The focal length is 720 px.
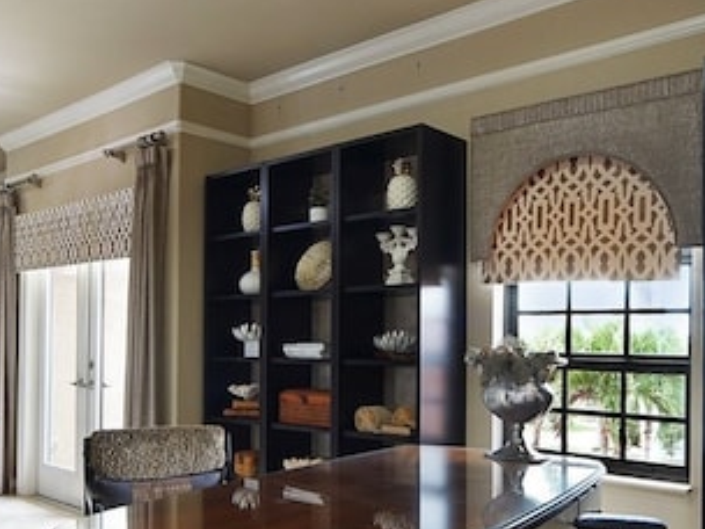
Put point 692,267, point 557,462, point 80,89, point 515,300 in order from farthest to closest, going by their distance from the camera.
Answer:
point 80,89 → point 515,300 → point 692,267 → point 557,462

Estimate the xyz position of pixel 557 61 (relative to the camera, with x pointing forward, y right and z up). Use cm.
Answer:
(352, 99, 96)

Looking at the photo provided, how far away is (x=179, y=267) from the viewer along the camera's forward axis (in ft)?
15.1

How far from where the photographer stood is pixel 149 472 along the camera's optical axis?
2.40m

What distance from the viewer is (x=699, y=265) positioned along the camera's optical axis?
302 cm

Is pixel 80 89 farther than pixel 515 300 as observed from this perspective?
Yes

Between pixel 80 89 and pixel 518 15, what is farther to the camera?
pixel 80 89

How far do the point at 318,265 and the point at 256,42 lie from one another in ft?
4.45

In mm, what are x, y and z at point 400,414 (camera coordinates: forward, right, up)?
(3745, 258, -802)

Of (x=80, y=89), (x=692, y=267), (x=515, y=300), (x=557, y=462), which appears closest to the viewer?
(x=557, y=462)

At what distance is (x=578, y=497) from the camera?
211 cm

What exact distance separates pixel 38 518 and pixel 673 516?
430 centimetres

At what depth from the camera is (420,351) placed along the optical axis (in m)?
3.48

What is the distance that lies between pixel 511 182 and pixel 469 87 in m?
0.60

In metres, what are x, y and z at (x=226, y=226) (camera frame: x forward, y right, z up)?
(4.79, -0.83, 0.24)

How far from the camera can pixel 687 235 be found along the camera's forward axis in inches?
119

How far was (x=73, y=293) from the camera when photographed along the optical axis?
5.84 meters

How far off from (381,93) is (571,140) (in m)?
1.29

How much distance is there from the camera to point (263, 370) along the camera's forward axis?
424cm

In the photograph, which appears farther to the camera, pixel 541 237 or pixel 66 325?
pixel 66 325

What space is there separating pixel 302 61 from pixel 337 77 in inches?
10.1

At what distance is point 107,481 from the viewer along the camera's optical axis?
2304 millimetres

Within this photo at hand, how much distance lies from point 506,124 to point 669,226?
3.27 feet
